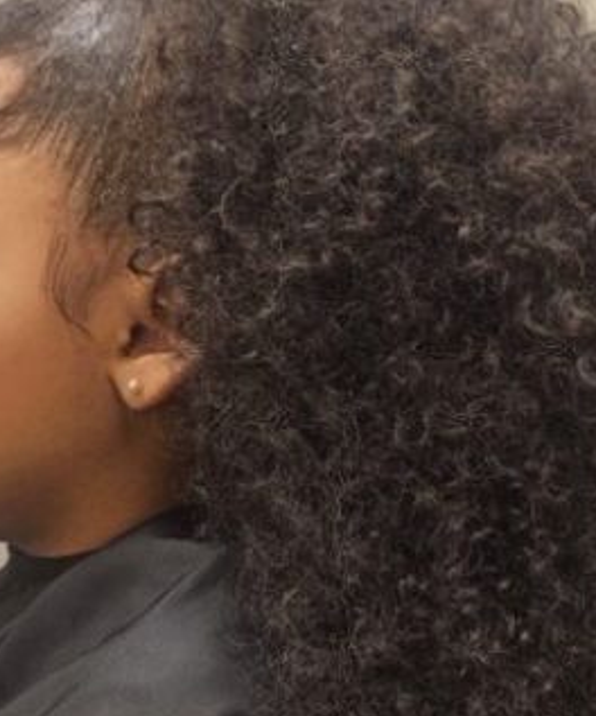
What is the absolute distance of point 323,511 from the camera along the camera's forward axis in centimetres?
61

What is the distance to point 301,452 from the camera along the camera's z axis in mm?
614

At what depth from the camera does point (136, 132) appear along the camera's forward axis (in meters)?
0.64

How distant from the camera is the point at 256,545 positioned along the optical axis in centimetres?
64

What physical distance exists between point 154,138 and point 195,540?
0.67 ft

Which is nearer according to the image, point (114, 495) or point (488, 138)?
point (488, 138)

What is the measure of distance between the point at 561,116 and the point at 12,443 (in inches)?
12.3

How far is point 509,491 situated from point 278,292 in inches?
5.6

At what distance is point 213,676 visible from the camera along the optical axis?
1.96 ft

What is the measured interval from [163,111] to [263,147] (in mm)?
60

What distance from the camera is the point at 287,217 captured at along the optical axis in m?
0.60

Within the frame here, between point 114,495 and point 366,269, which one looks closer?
point 366,269

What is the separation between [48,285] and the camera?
65cm

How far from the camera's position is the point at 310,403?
61 cm

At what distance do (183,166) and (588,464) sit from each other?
0.23 metres

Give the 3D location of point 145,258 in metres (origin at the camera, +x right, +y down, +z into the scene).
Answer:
(-0.07, -0.05, 0.64)

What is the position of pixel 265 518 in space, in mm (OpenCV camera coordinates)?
(-16, 78, 637)

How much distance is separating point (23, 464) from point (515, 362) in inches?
10.2

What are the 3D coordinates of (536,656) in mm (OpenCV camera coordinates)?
(115, 144, 620)

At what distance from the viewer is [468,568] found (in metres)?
0.61
